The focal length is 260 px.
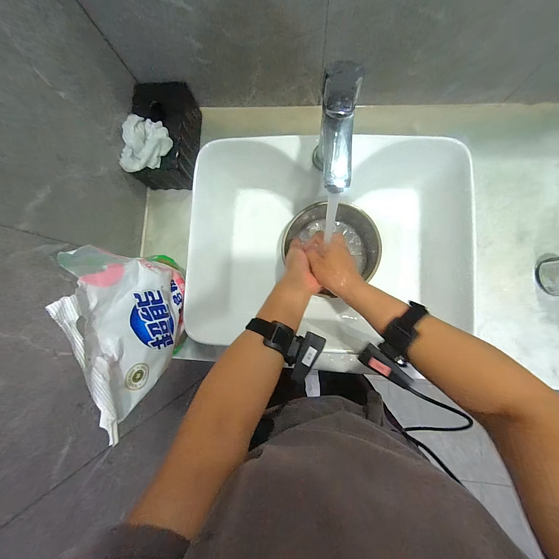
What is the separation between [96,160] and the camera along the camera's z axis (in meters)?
0.466

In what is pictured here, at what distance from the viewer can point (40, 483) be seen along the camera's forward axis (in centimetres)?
39.6

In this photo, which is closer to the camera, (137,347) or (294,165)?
(137,347)

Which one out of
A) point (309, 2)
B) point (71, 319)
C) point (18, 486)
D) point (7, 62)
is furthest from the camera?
point (309, 2)

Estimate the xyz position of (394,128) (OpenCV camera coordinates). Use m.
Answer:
(0.266, -0.350, 0.602)

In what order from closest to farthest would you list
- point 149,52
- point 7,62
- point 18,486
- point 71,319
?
point 71,319 < point 7,62 < point 18,486 < point 149,52

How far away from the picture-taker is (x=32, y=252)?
368 millimetres

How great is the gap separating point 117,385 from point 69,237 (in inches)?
10.29

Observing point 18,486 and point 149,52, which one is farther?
point 149,52

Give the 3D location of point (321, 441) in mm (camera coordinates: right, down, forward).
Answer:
(46, 180, 288)

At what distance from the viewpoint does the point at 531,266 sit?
529mm

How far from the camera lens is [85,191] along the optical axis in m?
0.448

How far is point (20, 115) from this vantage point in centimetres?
34.4

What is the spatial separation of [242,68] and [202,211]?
310mm

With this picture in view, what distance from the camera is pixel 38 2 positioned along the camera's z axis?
1.179 feet

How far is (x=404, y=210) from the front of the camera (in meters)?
0.530

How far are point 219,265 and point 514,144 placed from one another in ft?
2.282

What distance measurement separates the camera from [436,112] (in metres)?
0.579

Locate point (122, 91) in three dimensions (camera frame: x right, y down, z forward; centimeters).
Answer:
(-31.5, -37.7, 52.0)

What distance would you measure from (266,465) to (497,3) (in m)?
0.694

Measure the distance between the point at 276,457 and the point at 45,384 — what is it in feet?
1.257

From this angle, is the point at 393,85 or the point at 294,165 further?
the point at 393,85

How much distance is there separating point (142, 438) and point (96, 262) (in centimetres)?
47.5
